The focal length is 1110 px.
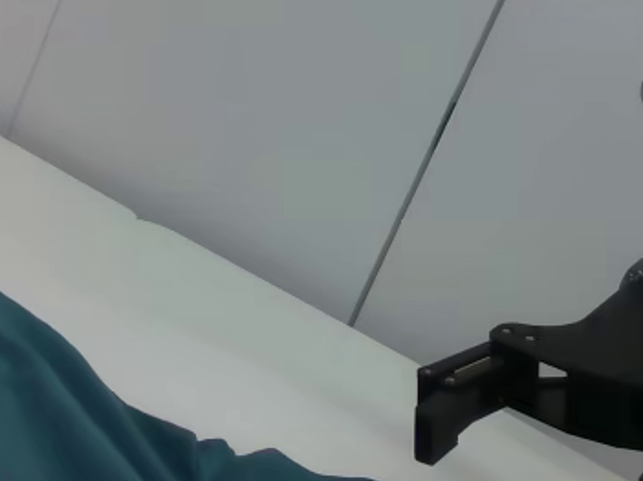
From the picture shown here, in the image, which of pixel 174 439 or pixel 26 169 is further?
pixel 26 169

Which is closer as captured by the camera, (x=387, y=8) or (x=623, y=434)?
(x=623, y=434)

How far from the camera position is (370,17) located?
90.4cm

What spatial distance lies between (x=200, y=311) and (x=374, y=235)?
0.205 m

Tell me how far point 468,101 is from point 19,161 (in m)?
0.390

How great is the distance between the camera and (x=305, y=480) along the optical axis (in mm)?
529

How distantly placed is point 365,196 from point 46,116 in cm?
31.5

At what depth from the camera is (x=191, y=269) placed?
860 mm

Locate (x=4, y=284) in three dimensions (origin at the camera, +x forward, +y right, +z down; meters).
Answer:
(0.649, -0.185, 0.026)

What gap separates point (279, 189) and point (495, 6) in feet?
0.758

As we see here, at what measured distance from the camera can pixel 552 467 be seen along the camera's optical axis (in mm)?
772

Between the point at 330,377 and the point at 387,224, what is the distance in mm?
199

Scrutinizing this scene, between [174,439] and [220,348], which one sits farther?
[220,348]

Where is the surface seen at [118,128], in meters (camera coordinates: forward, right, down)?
(0.990, -0.182, -0.100)

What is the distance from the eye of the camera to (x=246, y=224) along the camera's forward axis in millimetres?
952

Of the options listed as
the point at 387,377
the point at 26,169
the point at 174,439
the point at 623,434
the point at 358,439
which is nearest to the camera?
the point at 623,434

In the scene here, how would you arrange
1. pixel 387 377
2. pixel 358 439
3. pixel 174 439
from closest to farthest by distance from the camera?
pixel 174 439
pixel 358 439
pixel 387 377

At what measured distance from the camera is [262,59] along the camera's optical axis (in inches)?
36.95

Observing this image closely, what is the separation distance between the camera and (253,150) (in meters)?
0.946

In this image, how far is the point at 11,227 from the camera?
2.485ft

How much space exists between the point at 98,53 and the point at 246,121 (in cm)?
15.9

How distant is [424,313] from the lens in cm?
90.4

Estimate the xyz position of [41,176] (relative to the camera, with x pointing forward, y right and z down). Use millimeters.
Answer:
(946, -240, -55)
